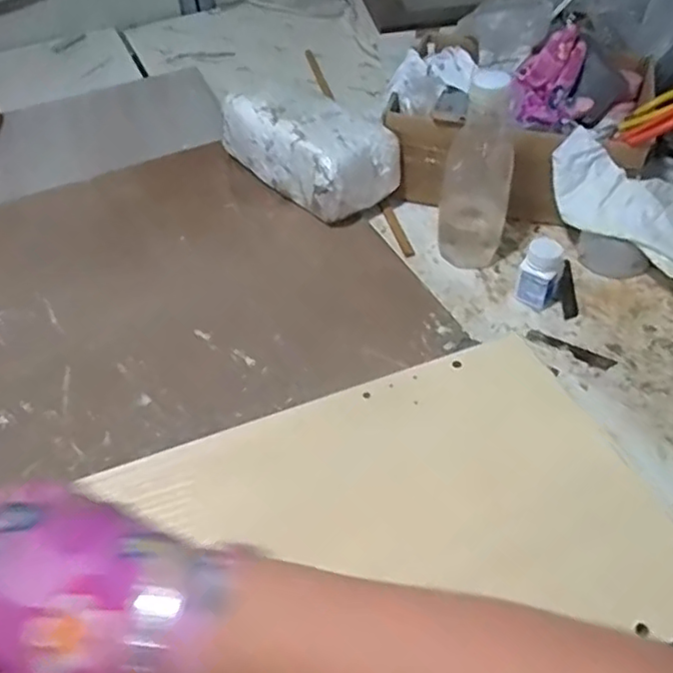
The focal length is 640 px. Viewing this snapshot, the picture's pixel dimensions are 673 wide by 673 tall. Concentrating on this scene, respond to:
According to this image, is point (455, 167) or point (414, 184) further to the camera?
point (414, 184)

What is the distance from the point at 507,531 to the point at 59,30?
1333 millimetres

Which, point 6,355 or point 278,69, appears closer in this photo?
point 6,355

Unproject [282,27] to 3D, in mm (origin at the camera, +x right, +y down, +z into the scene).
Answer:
(-107, -617, 1271)

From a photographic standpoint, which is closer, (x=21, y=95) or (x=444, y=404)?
(x=444, y=404)

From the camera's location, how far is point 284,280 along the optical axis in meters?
0.777

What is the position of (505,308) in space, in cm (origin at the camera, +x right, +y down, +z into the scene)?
(19.4, -3.2, 74.6)

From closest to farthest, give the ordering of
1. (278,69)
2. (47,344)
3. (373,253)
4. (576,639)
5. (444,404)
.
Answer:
(576,639), (444,404), (47,344), (373,253), (278,69)

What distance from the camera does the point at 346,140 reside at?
783 mm

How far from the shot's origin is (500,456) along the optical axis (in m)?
0.381

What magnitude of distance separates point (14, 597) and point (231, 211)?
0.699 m

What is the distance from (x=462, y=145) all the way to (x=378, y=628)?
56.0cm

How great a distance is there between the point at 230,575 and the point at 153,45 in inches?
48.75

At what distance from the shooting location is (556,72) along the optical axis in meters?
0.867

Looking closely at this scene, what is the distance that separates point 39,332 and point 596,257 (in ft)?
2.147

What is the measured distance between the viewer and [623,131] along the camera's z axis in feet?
2.524

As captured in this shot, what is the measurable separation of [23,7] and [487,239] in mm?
1074

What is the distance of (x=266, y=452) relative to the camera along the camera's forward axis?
1.261ft

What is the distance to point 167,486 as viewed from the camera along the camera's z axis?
1.217ft

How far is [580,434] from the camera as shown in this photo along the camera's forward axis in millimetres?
396

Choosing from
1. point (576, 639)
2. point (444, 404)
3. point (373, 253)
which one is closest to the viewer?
point (576, 639)

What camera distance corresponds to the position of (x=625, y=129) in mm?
771

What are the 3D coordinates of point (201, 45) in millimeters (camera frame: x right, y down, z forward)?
(-266, -573, 1251)
